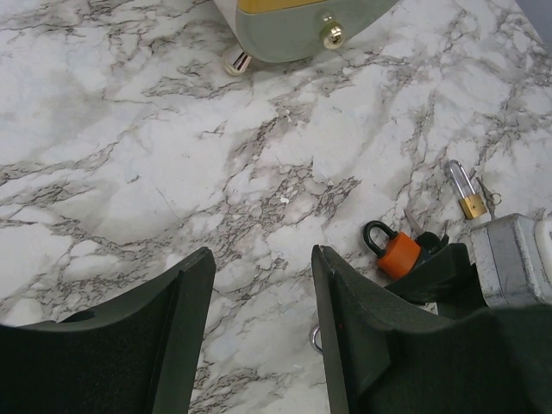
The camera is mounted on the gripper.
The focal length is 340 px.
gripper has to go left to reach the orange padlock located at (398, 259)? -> No.
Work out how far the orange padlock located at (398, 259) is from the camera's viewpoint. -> About 31.4 cm.
